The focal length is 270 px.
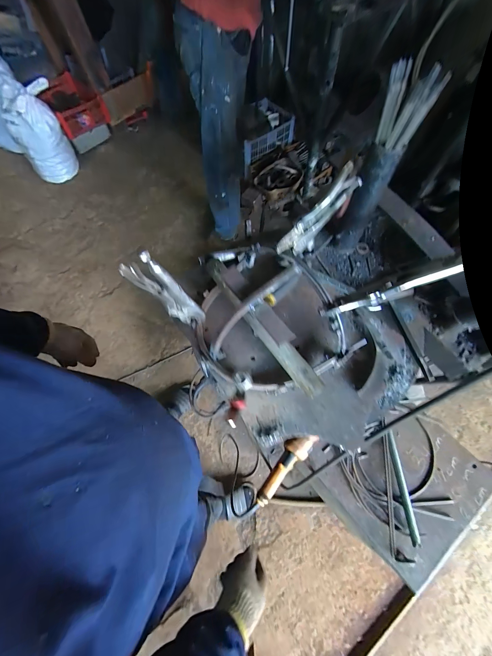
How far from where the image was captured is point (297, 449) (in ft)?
2.042

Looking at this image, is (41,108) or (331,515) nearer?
(331,515)

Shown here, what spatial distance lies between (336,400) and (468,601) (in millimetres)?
1186

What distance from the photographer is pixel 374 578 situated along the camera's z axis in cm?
95.5

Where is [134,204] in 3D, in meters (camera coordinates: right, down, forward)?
(-0.753, -0.836, 1.830)

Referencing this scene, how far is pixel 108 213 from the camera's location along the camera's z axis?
171.3cm

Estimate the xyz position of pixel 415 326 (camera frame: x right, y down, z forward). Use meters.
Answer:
(0.319, -0.002, 0.508)

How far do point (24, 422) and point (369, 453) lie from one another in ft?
2.372

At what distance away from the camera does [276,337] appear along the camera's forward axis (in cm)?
36.8

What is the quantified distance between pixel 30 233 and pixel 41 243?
4.68 inches

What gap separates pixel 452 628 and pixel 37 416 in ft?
4.863

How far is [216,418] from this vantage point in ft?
3.850

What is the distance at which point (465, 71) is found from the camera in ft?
1.811

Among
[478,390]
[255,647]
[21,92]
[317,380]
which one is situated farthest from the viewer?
[21,92]

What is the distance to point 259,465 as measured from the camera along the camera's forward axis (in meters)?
1.105

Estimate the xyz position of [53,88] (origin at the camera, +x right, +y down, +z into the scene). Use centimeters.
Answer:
(-122.4, -152.1, 171.7)

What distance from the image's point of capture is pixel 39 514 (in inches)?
7.06

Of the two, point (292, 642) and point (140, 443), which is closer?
point (140, 443)

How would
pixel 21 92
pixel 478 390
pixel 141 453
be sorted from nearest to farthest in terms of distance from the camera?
pixel 141 453
pixel 478 390
pixel 21 92

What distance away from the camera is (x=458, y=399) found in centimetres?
126.8

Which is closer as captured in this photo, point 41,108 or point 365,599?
point 365,599

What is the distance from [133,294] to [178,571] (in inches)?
52.14

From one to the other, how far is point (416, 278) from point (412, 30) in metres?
1.547
